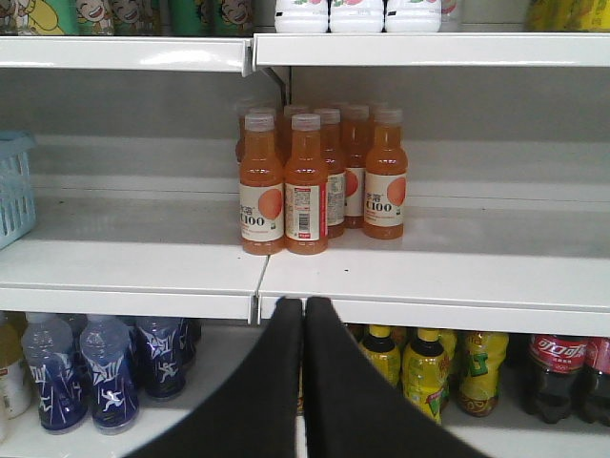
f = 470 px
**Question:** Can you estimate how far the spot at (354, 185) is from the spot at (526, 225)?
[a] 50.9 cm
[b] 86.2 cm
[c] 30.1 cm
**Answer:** [c] 30.1 cm

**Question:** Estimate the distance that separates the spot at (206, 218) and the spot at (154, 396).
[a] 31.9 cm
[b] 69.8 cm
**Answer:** [a] 31.9 cm

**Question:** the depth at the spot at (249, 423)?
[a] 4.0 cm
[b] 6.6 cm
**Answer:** [b] 6.6 cm

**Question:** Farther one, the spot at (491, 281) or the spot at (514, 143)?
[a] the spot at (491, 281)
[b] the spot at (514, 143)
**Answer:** [b] the spot at (514, 143)

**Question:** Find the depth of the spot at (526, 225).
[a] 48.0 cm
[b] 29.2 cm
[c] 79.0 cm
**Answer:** [c] 79.0 cm

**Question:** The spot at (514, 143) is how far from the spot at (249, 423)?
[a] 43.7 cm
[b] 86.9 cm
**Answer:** [b] 86.9 cm

